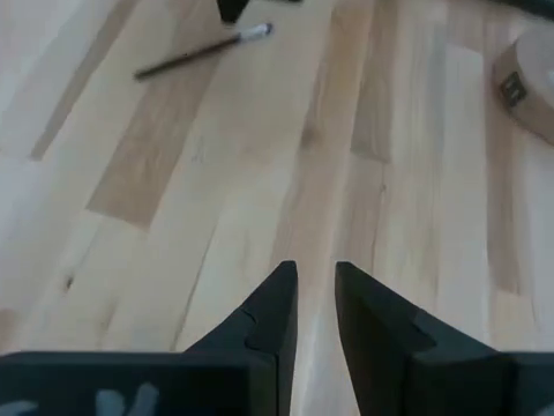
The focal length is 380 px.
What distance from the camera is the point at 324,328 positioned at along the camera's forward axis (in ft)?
0.840

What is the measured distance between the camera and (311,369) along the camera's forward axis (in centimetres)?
24.3

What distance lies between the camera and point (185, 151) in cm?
29.2

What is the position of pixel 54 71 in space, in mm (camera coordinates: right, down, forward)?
(-177, -109, 299)

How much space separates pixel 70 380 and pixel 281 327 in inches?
1.46

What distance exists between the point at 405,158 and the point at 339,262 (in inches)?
9.24

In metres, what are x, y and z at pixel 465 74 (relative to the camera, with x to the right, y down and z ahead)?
(0.199, -0.141, 0.393)

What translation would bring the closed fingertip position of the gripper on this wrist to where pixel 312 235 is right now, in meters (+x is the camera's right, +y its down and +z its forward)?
(0.015, 0.001, 0.174)

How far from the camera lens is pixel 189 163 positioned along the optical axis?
0.289m

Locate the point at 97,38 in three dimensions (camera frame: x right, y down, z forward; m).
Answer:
(-0.153, -0.145, 0.321)

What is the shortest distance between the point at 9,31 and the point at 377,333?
0.374m

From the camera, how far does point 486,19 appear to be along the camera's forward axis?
1.443 feet

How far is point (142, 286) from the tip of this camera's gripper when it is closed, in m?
0.171

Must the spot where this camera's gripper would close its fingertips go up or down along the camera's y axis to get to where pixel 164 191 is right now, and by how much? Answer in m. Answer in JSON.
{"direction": "up", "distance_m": 0.031}

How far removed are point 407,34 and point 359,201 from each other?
0.220 metres

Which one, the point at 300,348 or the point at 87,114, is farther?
the point at 87,114

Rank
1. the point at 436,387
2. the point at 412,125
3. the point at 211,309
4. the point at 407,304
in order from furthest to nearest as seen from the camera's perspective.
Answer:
the point at 412,125 → the point at 211,309 → the point at 407,304 → the point at 436,387

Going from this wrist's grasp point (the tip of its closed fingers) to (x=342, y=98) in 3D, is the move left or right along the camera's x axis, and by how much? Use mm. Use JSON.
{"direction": "right", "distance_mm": 49}

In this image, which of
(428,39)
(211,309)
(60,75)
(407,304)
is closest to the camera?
(407,304)

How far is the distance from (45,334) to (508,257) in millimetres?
344

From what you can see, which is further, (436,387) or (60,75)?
(60,75)

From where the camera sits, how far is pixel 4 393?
0.120 ft

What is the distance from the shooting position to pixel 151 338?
0.765ft

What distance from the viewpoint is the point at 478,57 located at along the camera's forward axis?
1.340ft

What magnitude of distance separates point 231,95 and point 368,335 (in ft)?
0.925

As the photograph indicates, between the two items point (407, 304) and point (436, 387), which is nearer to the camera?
point (436, 387)

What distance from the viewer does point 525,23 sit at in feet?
1.481
